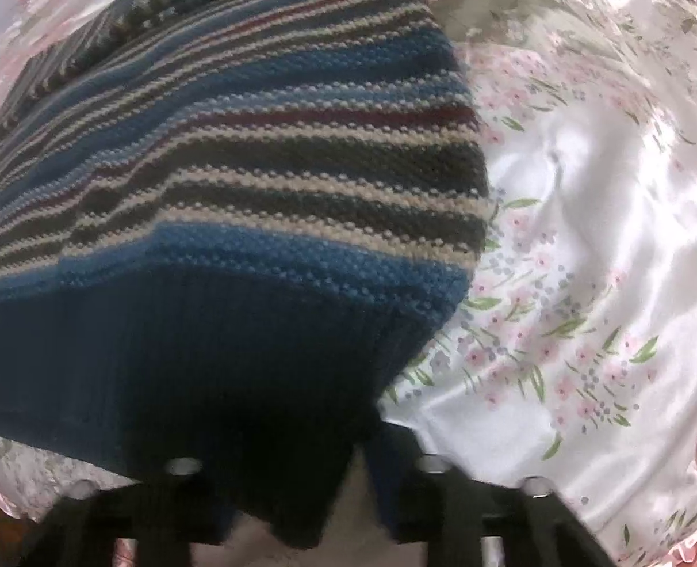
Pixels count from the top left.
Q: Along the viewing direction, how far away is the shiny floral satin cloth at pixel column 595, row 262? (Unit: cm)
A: 10.6
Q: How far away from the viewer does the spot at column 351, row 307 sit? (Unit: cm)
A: 11.1
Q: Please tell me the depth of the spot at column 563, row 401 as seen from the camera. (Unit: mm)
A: 98
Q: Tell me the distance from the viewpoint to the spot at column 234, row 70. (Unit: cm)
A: 16.2
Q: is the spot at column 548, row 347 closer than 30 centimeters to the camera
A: yes
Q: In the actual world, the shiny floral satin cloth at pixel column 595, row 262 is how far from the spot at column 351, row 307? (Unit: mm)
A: 91
